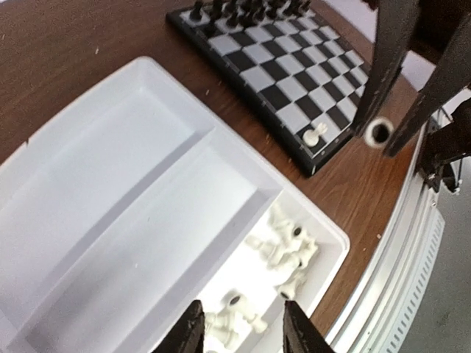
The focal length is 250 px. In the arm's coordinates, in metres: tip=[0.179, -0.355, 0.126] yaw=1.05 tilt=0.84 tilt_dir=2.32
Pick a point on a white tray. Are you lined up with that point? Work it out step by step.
White tray: pixel (81, 238)
Going straight down, the gripper lands at: (202, 291)
Gap right in the image ~ -0.107 m
Gap up in the image ~ 0.034 m
Image right, in the arm's axes = (cos(yaw), sin(yaw)) = (cos(1.05), sin(1.05)) = (0.498, 0.867)
Image up, in the arm's axes = (-sin(yaw), cos(yaw)) = (-0.867, 0.498)
Move = gap right * image right + gap up * image up = -0.107 * (0.498, 0.867) + 0.034 * (-0.867, 0.498) = (-0.083, -0.076) m
Target = tip + move = (0.179, -0.355) + (-0.083, -0.076) = (0.096, -0.431) m
Distance to move = sqrt((-0.083)**2 + (-0.076)**2) = 0.113 m
Lined up (within 0.02 m)? 0.113 >= 0.02, so no
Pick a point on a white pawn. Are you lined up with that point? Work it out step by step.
White pawn: pixel (239, 304)
Going straight down, the gripper lands at: (202, 291)
Gap right in the image ~ 0.029 m
Gap up in the image ~ -0.011 m
Image right, in the arm's axes = (cos(yaw), sin(yaw)) = (cos(1.05), sin(1.05)) = (0.498, 0.867)
Image up, in the arm's axes = (-sin(yaw), cos(yaw)) = (-0.867, 0.498)
Move = gap right * image right + gap up * image up = 0.029 * (0.498, 0.867) + (-0.011) * (-0.867, 0.498) = (0.024, 0.020) m
Target = tip + move = (0.179, -0.355) + (0.024, 0.020) = (0.203, -0.335) m
Distance to move = sqrt(0.024**2 + 0.020**2) = 0.031 m
Lined up (within 0.02 m)? 0.031 >= 0.02, so no
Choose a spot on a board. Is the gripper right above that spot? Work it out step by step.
Board: pixel (299, 75)
Going straight down, the gripper lands at: (202, 291)
Gap right in the image ~ 0.106 m
Gap up in the image ~ 0.253 m
Image right, in the arm's axes = (cos(yaw), sin(yaw)) = (cos(1.05), sin(1.05)) = (0.498, 0.867)
Image up, in the arm's axes = (-sin(yaw), cos(yaw)) = (-0.867, 0.498)
Move = gap right * image right + gap up * image up = 0.106 * (0.498, 0.867) + 0.253 * (-0.867, 0.498) = (-0.167, 0.218) m
Target = tip + move = (0.179, -0.355) + (-0.167, 0.218) = (0.012, -0.137) m
Distance to move = sqrt((-0.167)**2 + 0.218**2) = 0.275 m
Lined up (within 0.02 m)? 0.275 >= 0.02, so no
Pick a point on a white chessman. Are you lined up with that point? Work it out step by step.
White chessman: pixel (311, 136)
Going straight down, the gripper lands at: (202, 291)
Gap right in the image ~ 0.107 m
Gap up in the image ~ 0.157 m
Image right, in the arm's axes = (cos(yaw), sin(yaw)) = (cos(1.05), sin(1.05)) = (0.498, 0.867)
Image up, in the arm's axes = (-sin(yaw), cos(yaw)) = (-0.867, 0.498)
Move = gap right * image right + gap up * image up = 0.107 * (0.498, 0.867) + 0.157 * (-0.867, 0.498) = (-0.083, 0.171) m
Target = tip + move = (0.179, -0.355) + (-0.083, 0.171) = (0.096, -0.184) m
Distance to move = sqrt((-0.083)**2 + 0.171**2) = 0.190 m
Lined up (within 0.02 m)? 0.190 >= 0.02, so no
